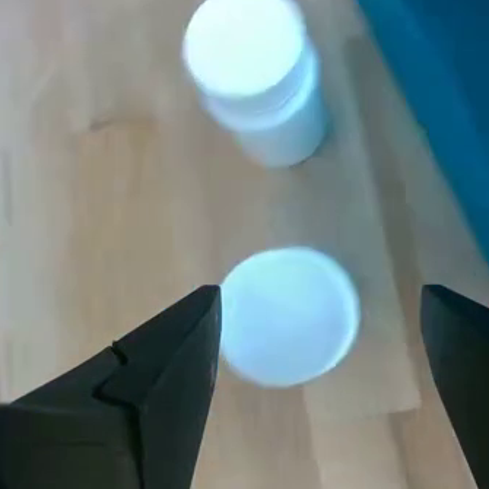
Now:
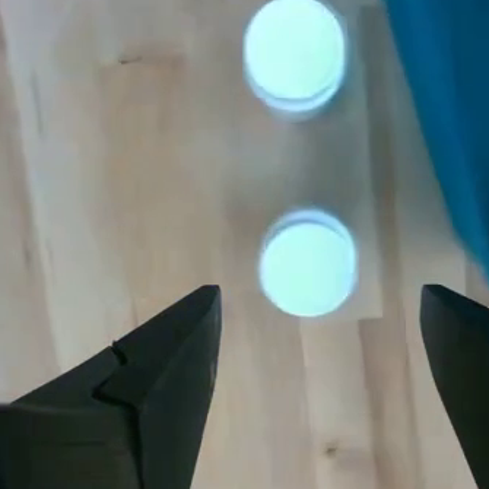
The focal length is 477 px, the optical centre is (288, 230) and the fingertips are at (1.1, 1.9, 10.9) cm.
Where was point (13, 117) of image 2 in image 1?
out of view
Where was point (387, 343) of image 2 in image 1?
[433, 453]
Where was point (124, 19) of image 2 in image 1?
[98, 85]
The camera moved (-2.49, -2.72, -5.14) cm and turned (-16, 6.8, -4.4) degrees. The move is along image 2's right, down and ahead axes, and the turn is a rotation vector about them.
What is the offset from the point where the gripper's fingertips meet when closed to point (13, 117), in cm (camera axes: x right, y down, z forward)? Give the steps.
Match in image 1: out of view, so can't triangulate
Estimated depth ≈ 24.1 cm
Right of the camera = (x - centre x) * depth / focal length = (13 - 288) * 24.1 / 477 = -13.9 cm
Down from the camera = (y - centre y) * depth / focal length = (117 - 230) * 24.1 / 477 = -5.7 cm
From the fingertips = (right, down, depth) - fingertips = (-13.9, -5.7, 24.1) - (1.1, 1.9, 10.9) = (-15.0, -7.6, 13.2) cm
Between the fingers? no
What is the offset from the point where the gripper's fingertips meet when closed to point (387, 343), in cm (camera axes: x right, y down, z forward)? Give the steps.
Match in image 1: (433, 453)
Lens distortion: small
Without the rotation = (433, 453) rotated by (16, -6.8, 4.4) degrees = (353, 310)
Shift in x = 353 - 387 = -34 px
Pixels from centre = 353 - 288 = 65 px
Depth = (focal length * move right - pixels from centre * move ahead) / shift = (477 * (-2.49) - 65 * (-5.14)) / (-34) = (-1187.73 - (-334.1)) / (-34) = -853.63 / (-34) = 25.1 cm
Right of the camera = (x - centre x) * depth / focal length = (387 - 288) * 25.1 / 477 = 5.2 cm
Down from the camera = (y - centre y) * depth / focal length = (343 - 230) * 25.1 / 477 = 5.9 cm
From the fingertips = (right, down, depth) - fingertips = (5.2, 5.9, 25.1) - (1.1, 1.9, 10.9) = (4.1, 4.0, 14.2) cm
Between the fingers? no
